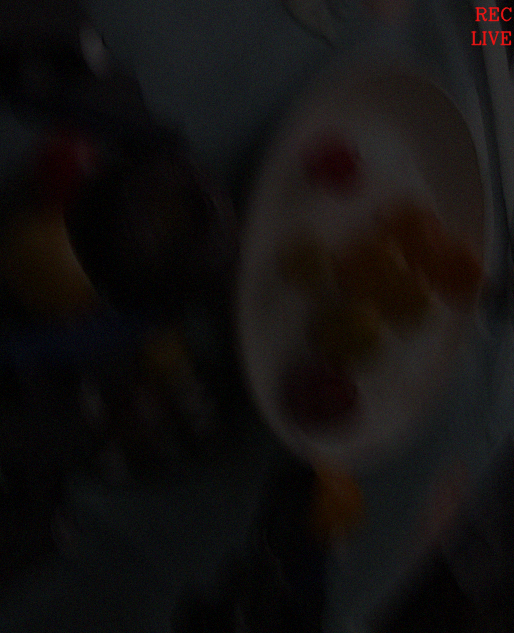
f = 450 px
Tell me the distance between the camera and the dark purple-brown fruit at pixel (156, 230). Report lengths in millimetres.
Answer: about 103mm
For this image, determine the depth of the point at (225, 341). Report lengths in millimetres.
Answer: about 229mm
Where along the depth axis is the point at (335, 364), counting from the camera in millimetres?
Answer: about 252mm
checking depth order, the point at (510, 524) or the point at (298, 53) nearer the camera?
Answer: the point at (298, 53)
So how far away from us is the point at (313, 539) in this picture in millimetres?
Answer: about 173mm
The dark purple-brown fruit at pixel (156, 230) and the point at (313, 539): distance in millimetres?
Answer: about 143mm
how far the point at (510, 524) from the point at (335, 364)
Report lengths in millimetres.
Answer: about 1117mm
